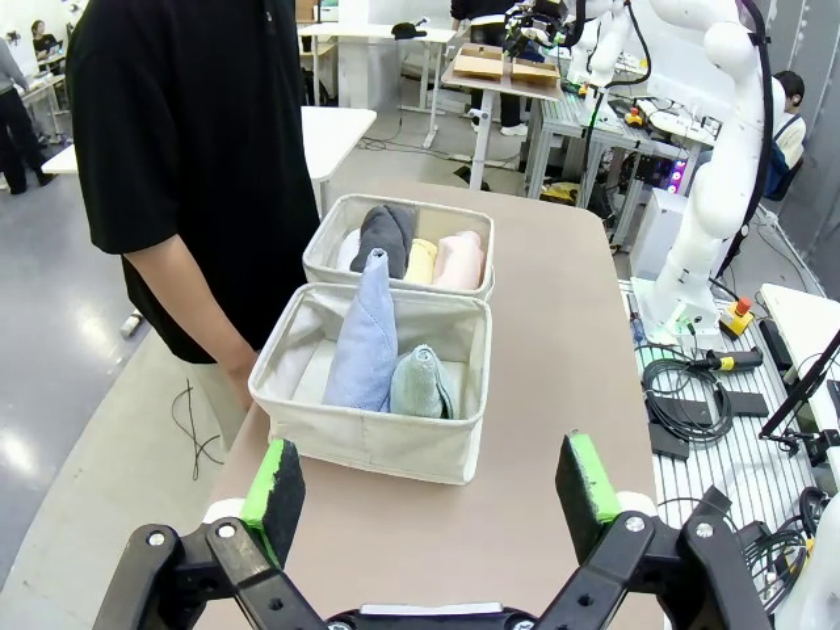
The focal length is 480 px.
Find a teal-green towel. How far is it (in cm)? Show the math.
Position in the image: (421, 387)
Opposite edges: (422, 345), (422, 416)
Apparent size = 416 − 345 = 71 px
Actual size ≈ 8.1 cm
Distance from the camera = focal length × actual size / apparent size = 480 × 8.1 / 71 = 54.8 cm
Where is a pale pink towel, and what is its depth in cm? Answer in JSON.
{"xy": [460, 263], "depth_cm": 76.6}
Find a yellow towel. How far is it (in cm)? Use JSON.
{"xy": [424, 252], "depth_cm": 82.7}
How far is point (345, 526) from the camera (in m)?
0.54
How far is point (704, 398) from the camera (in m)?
0.89
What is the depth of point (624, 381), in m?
0.74
